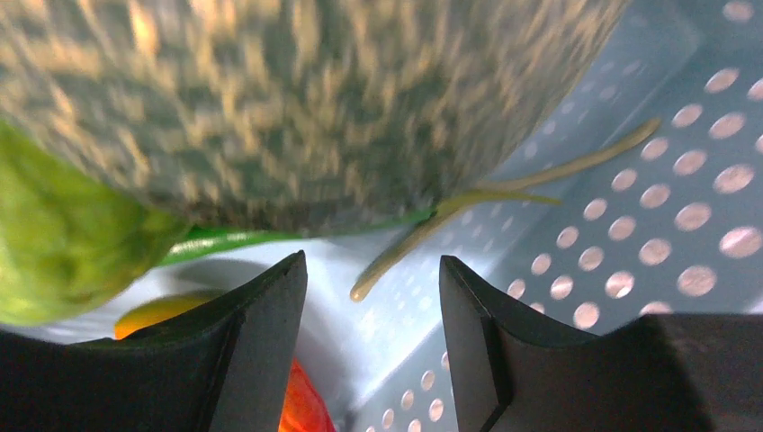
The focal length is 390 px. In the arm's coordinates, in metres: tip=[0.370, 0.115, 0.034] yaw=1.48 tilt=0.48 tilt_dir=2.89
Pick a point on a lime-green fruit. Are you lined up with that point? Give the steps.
Lime-green fruit: pixel (83, 238)
Where the gripper would land: (371, 239)
Offset right in the image ≈ -0.068 m
Offset up in the image ≈ 0.036 m
Image right, in the arm's axes = (cos(yaw), sin(yaw)) = (cos(1.48), sin(1.48)) = (0.091, 0.996)
Image up, in the arm's axes = (-sin(yaw), cos(yaw)) = (-0.996, 0.091)
Move = offset right × image right + offset up × image up = -0.068 × (0.091, 0.996) + 0.036 × (-0.996, 0.091) = (-0.042, -0.064) m
New position = tip + move = (0.370, 0.115) + (-0.042, -0.064) = (0.328, 0.051) m
Distance to move = √((-0.042)² + (-0.064)²) = 0.077 m
Lined up (within 0.02 m)? 0.077 ≥ 0.02, so no
